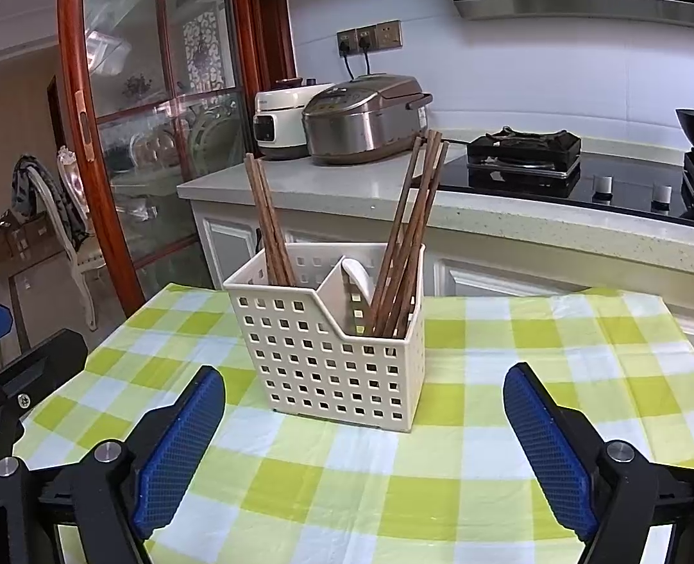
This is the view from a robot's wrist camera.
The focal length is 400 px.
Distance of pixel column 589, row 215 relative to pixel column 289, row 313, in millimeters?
Approx. 436 millimeters.
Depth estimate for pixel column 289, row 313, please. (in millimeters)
Approx. 300 millimeters.
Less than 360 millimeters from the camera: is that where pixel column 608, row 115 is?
No.
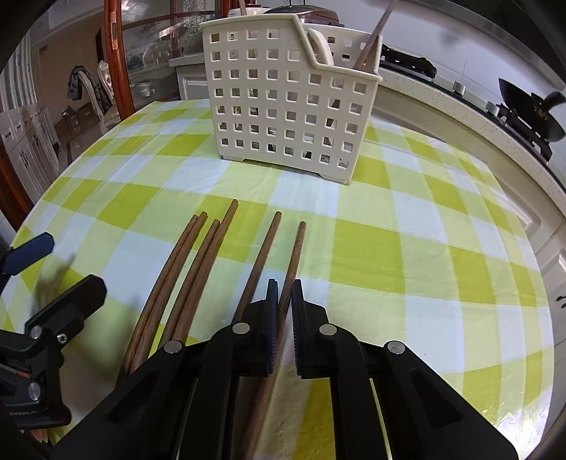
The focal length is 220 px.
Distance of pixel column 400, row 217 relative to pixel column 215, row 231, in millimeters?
Approx. 158 millimeters.
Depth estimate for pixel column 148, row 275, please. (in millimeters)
Approx. 132 millimeters.
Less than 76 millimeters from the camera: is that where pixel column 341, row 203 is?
No.
